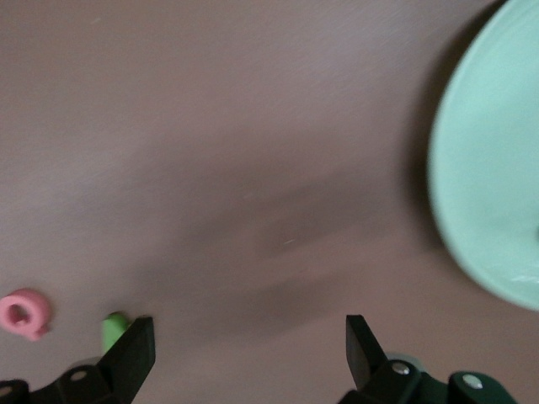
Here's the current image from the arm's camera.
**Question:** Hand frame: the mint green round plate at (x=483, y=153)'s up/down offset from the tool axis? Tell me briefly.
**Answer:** That's 8.5 cm up, gripper frame.

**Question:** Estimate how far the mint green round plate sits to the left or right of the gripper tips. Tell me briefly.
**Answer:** 13.6 cm right, approximately.

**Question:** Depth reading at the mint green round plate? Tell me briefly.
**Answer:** Roughly 19.1 cm from the viewpoint.

